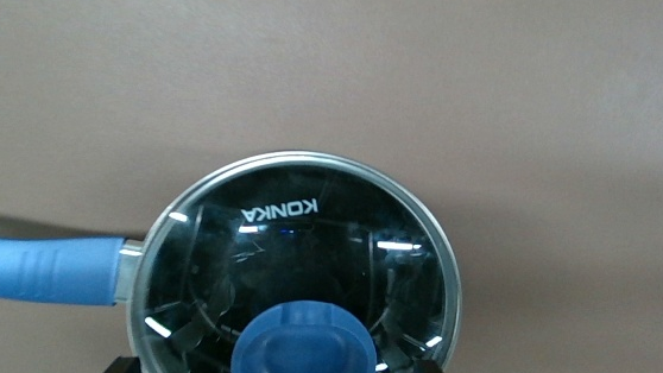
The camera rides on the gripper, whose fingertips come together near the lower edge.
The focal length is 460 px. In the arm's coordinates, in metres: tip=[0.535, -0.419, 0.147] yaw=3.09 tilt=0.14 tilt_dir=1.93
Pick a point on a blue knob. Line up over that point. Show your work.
Blue knob: at (304, 360)
Spot straight below the gripper: (279, 335)
Gap right in the picture ≈ 0.011 m
Gap up in the picture ≈ -0.012 m
Picture right, in the arm's axes = (cos(yaw), sin(yaw)) = (cos(3.09), sin(3.09)) = (-0.999, 0.052)
Picture up, in the arm's axes = (-sin(yaw), cos(yaw)) = (-0.052, -0.999)
Move = gap right * picture right + gap up * picture up = 0.011 * (-0.999, 0.052) + (-0.012) * (-0.052, -0.999) = (-0.010, 0.013) m
Target = tip + move = (0.535, -0.419) + (-0.010, 0.013) = (0.525, -0.406) m
Length of the move = sqrt((-0.010)^2 + 0.013^2) = 0.016 m
Lined up to begin with (within 0.02 m)? 0.016 < 0.02, so yes
